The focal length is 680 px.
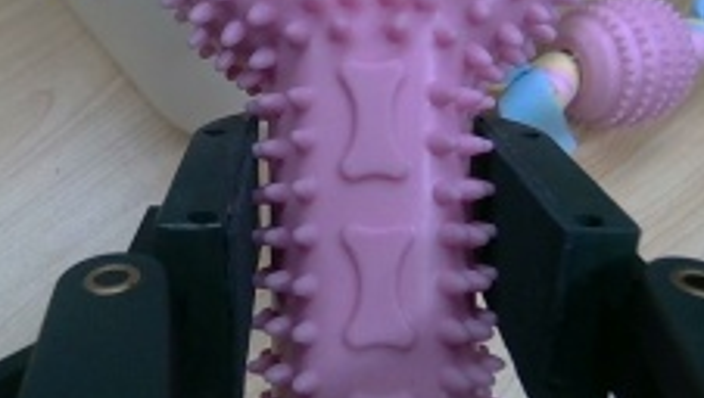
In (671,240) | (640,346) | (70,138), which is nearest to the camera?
(640,346)

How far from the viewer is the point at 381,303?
7.7 centimetres

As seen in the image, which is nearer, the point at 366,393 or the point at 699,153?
the point at 366,393

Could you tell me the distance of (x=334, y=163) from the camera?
7.8cm

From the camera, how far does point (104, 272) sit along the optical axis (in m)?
0.069

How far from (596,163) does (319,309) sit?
0.255m

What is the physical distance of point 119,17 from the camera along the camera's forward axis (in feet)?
0.639

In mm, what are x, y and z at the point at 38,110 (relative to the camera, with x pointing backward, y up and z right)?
(-277, 38, -134)

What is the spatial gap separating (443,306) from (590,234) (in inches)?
0.69

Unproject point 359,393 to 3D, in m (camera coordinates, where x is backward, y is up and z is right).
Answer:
(-0.075, -0.021, 0.001)

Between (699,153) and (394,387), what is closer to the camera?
(394,387)

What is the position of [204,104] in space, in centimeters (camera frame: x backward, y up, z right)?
(-23.5, 3.4, -5.3)

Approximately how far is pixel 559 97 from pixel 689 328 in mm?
217

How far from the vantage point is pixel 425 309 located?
0.078 m

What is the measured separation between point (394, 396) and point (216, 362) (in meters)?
0.020

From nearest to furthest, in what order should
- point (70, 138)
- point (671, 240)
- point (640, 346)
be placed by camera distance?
1. point (640, 346)
2. point (70, 138)
3. point (671, 240)

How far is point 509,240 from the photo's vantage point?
0.284 ft

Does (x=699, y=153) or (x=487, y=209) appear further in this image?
(x=699, y=153)

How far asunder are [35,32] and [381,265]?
0.267 m

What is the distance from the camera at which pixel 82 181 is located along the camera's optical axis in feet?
0.890

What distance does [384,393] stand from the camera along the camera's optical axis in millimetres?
76

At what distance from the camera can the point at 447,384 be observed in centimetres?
7.7
